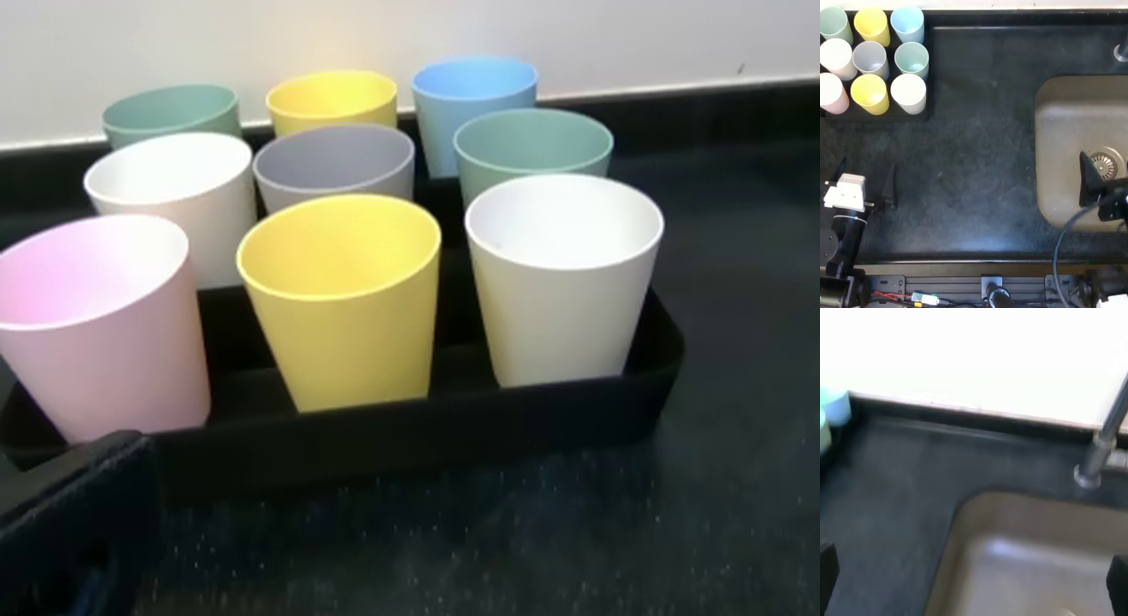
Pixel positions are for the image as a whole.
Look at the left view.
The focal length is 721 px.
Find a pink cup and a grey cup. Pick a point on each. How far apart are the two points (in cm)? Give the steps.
Pink cup: pixel (92, 322), depth ≈ 23.2 cm
Grey cup: pixel (333, 166), depth ≈ 36.9 cm
Difference in the image plane ≈ 8.8 cm
Depth difference = 36.9 - 23.2 = 13.7 cm
Straight-line distance = √(difference in the image plane² + depth difference²) = √(8.8² + 13.7²) = 16.3 cm
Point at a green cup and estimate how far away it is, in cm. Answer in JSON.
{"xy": [532, 151], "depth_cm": 37.4}
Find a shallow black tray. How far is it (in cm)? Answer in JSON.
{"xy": [433, 422], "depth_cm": 26.4}
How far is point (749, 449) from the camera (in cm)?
29.0
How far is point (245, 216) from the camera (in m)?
0.345
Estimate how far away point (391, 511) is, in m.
0.271
